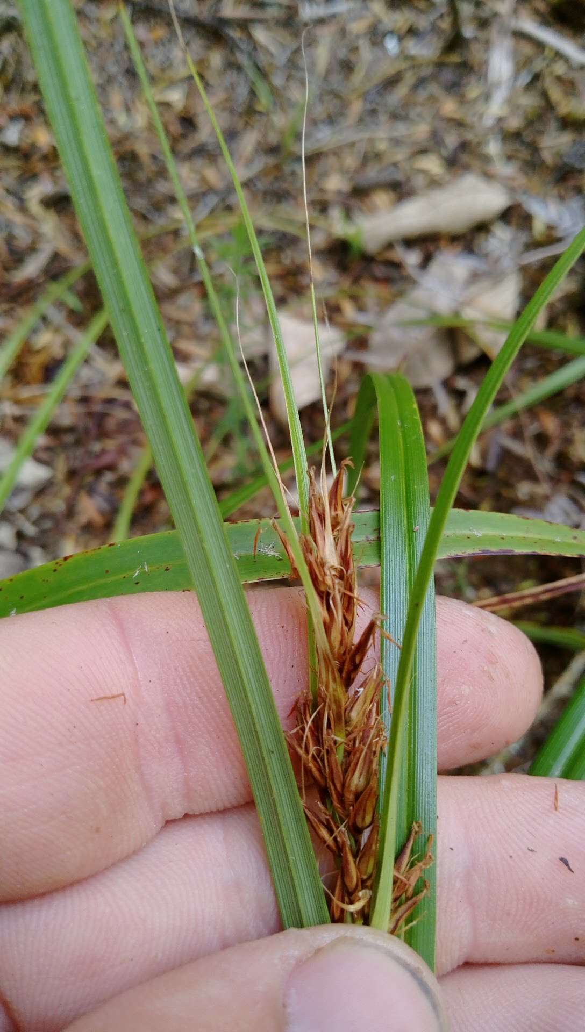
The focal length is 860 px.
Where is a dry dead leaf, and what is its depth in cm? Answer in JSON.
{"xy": [436, 212], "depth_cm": 23.2}
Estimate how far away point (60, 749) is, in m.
0.136
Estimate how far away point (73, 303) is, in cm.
22.7
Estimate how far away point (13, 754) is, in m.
0.133
